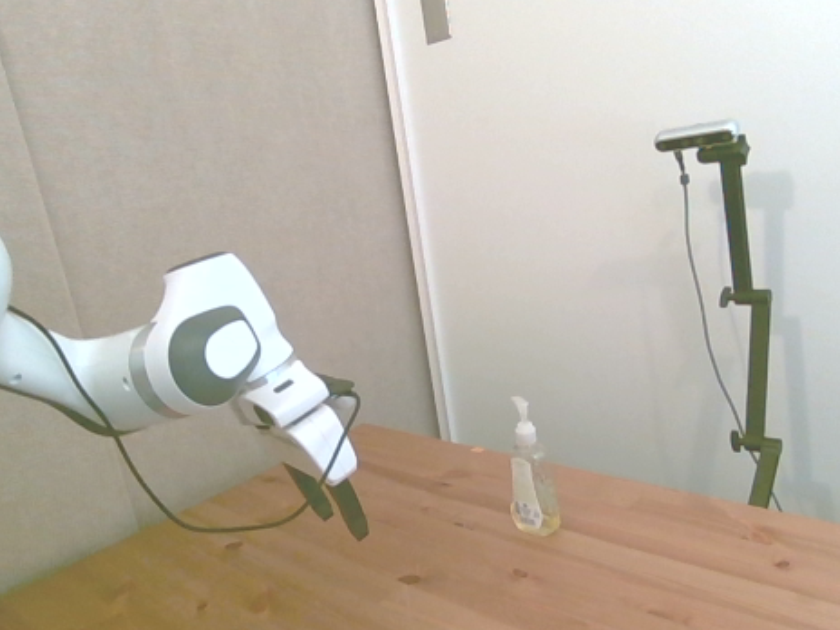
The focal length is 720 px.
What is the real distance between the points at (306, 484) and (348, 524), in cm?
9.6
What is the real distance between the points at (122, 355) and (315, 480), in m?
0.293
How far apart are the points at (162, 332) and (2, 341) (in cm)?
12.2
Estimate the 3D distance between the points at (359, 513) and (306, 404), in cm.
15.8
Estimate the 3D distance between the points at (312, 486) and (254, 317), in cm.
24.3
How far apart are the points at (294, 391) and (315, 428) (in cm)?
4.3
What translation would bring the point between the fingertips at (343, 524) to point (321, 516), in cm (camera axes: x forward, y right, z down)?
2.6, -3.1, -0.2
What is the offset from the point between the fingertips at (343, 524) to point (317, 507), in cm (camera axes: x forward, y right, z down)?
2.3, -3.5, -1.4
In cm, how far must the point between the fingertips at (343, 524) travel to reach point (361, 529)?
4.9
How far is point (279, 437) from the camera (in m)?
0.798
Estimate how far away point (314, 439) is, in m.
0.716
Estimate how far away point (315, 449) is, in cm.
71.6
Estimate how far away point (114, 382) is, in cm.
65.8
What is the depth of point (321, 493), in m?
0.872
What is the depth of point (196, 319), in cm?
65.3
